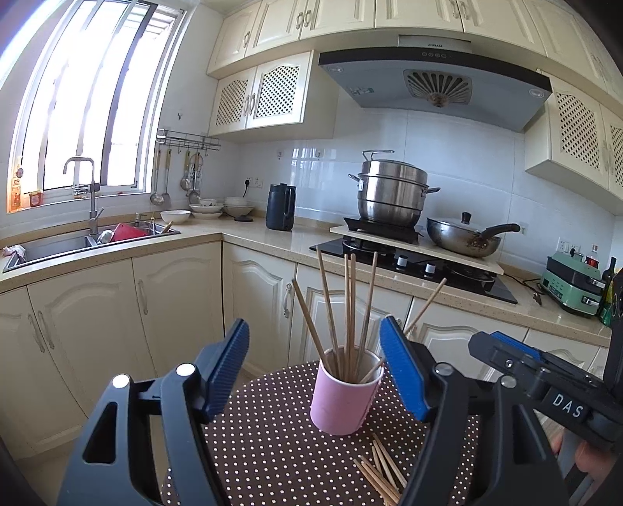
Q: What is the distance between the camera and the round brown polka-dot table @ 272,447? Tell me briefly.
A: Roughly 231 mm.
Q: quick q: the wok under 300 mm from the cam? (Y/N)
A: N
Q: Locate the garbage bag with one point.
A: The camera can't see the garbage bag from here.
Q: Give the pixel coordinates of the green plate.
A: I can't see the green plate here.
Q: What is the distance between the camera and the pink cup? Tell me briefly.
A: 236 mm.
